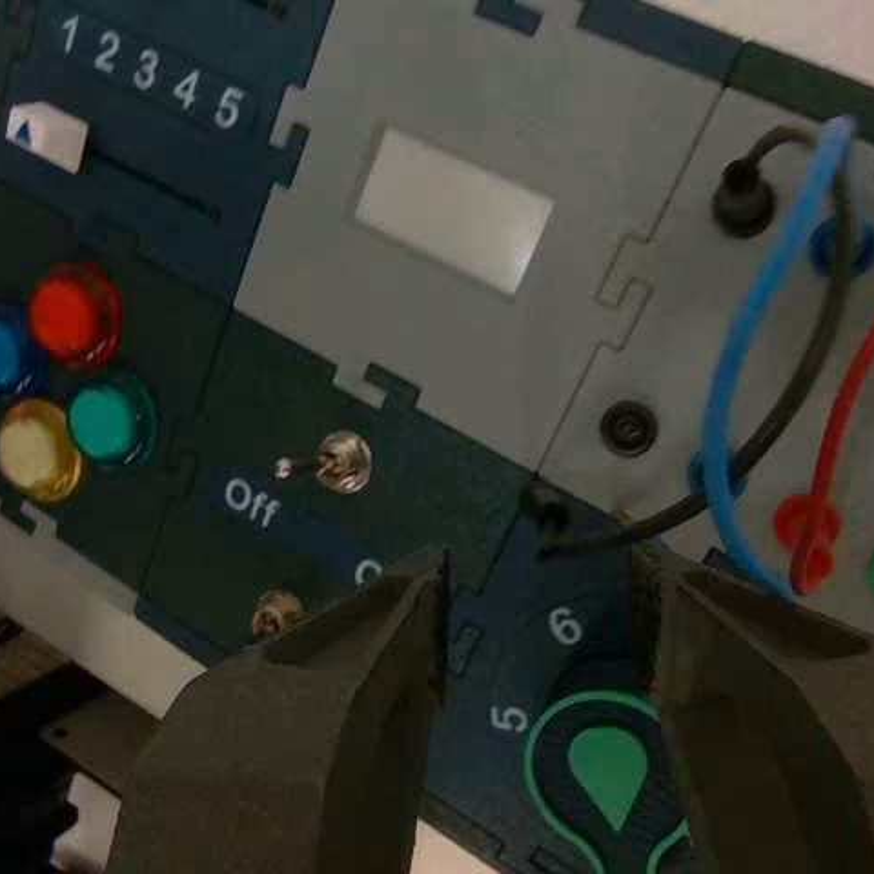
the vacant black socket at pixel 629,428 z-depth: 0.19 metres
